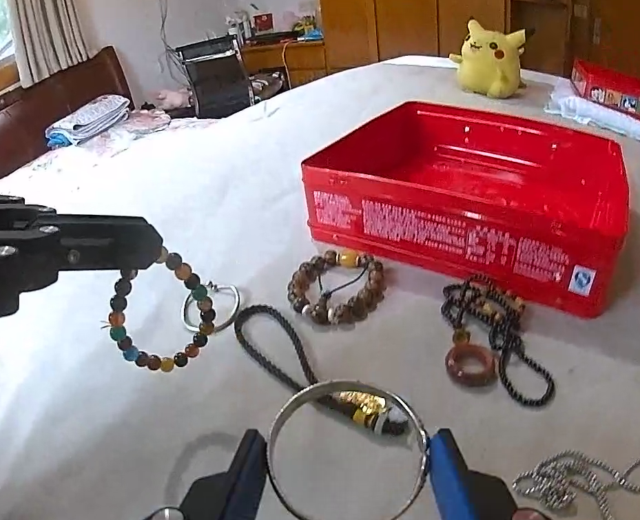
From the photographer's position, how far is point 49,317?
323mm

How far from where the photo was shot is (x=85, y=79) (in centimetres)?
223.9

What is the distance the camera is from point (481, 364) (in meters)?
0.225

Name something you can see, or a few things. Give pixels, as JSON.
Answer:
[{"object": "multicolour bead bracelet", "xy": [155, 317]}, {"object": "silver bangle", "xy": [348, 459]}, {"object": "silver chain", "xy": [589, 483]}]

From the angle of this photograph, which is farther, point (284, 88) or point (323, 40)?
point (284, 88)

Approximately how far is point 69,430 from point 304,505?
163 millimetres

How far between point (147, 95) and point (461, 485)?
3.212 m

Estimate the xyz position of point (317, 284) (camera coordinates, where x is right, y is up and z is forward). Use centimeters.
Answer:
(-0.2, -1.8, 30.8)

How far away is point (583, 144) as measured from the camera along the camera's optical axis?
14.84 inches

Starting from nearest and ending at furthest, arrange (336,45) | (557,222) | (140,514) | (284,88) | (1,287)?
1. (1,287)
2. (140,514)
3. (557,222)
4. (336,45)
5. (284,88)

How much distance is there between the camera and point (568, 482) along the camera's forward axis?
158 millimetres

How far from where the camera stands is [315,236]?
358 millimetres

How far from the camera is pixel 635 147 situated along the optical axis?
0.539 metres

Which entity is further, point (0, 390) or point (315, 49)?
point (315, 49)

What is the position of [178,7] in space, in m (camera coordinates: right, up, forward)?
(-1.099, 2.002, 2.731)

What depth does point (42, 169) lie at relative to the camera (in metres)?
1.825

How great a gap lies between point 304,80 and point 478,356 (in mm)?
2724

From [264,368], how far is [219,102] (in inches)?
101.62
